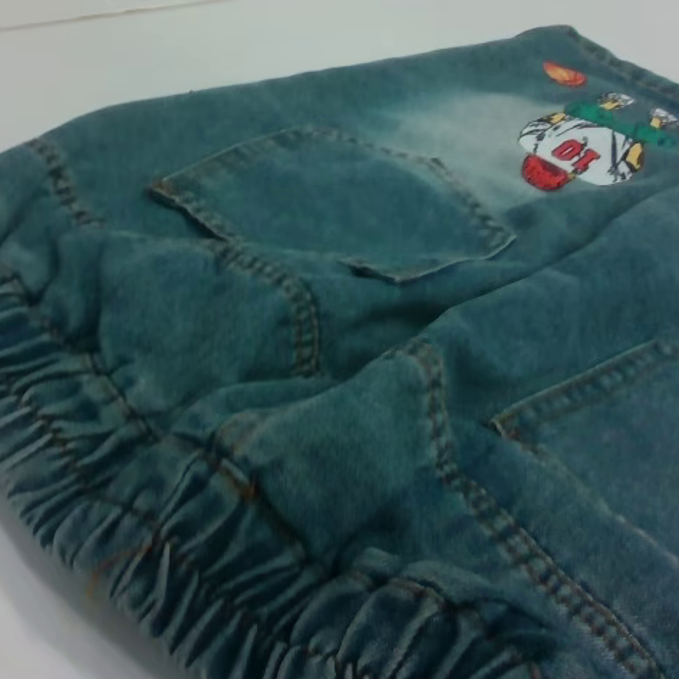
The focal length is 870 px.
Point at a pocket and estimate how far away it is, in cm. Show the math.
Position in the image: (312, 190)
Edge pixels: (195, 164), (510, 242)
Span in the image = sqrt((510 - 195)**2 + (242 - 164)**2) = 325 px
True span ~ 13.8 cm
Depth = focal length * true span / span in the image = 870 * 13.8 / 325 = 36.9 cm
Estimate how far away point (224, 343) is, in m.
0.290
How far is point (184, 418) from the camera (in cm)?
26.4
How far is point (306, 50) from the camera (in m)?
0.498
